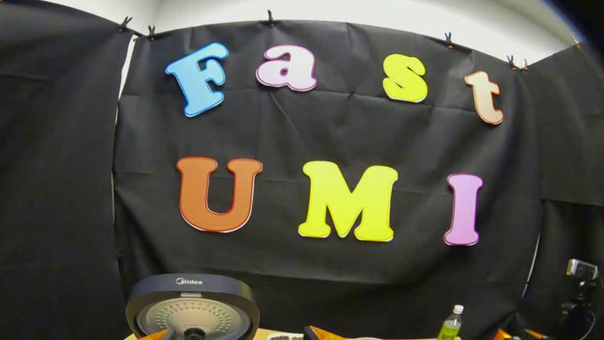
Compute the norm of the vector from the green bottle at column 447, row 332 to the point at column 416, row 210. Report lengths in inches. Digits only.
18.7
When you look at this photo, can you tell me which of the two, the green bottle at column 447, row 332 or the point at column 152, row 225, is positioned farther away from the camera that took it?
point at column 152, row 225
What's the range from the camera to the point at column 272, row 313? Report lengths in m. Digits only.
0.838
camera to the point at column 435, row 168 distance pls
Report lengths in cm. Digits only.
90.9
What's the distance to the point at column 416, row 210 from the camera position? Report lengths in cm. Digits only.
89.2
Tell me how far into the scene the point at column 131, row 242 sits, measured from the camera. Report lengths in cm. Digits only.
87.5
